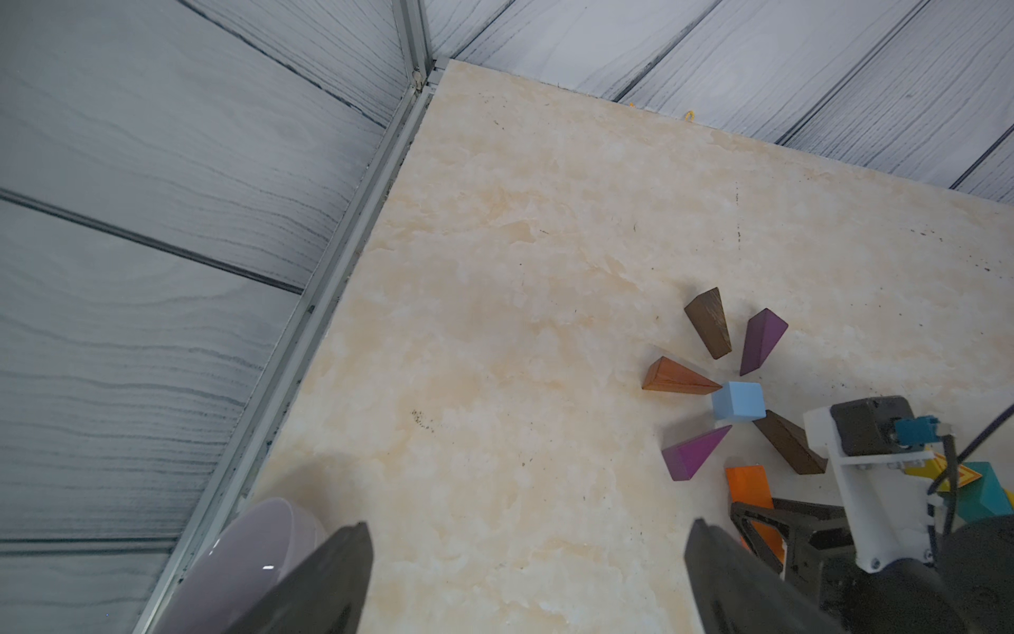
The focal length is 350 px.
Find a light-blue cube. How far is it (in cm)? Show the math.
Pixel: (737, 401)
Edge pixels: (738, 382), (738, 421)
Span in pixels = 421 - 382 = 39 px
Physical span ≈ 3.3 cm
Depth = focal length · physical span / span in pixels = 350 · 3.3 / 39 = 29.6 cm
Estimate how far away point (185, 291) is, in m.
0.279
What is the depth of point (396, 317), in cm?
35.1
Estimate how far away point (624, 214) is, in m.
0.413
